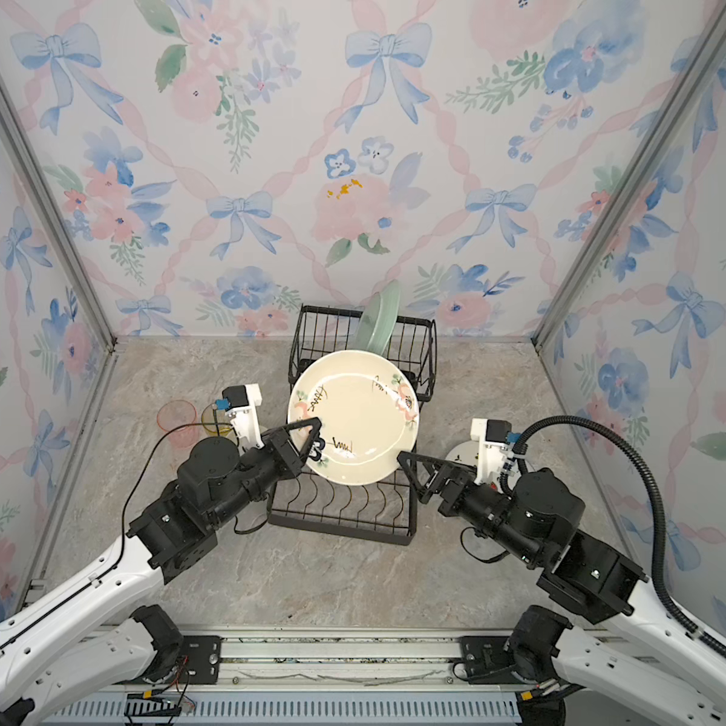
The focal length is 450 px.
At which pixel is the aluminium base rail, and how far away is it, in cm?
(417, 679), 73.8 cm
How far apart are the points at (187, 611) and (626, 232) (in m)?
1.16
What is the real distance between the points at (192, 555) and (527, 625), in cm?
51.6
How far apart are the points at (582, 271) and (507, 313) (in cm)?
19.6
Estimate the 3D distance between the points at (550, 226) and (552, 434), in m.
0.47
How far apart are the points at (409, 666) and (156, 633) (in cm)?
41.9
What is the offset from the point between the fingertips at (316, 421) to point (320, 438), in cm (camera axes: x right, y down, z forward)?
0.6, 2.4, -0.7
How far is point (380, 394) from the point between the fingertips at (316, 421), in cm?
10.7
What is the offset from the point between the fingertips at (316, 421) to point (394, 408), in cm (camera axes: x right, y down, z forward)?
11.9, -2.0, 1.1
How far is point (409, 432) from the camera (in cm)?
67.9
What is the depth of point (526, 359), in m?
1.20
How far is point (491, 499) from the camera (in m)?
0.59
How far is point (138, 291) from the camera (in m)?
1.15
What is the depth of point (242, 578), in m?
0.84
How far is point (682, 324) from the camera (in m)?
0.81
